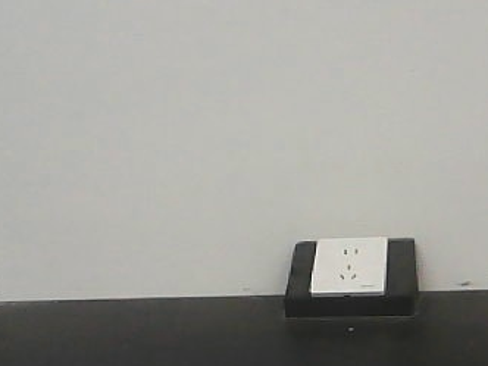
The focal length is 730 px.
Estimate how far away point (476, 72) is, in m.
0.814
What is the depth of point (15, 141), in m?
0.914
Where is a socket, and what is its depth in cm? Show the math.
Location: (349, 268)
Edge pixels: (313, 266), (385, 266)
Size in the image = 385 - 313 = 72 px
Physical size ≈ 8.4 cm
Distance = focal length * physical size / size in the image = 730 * 8.4 / 72 = 85.2 cm
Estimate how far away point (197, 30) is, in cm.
84.6
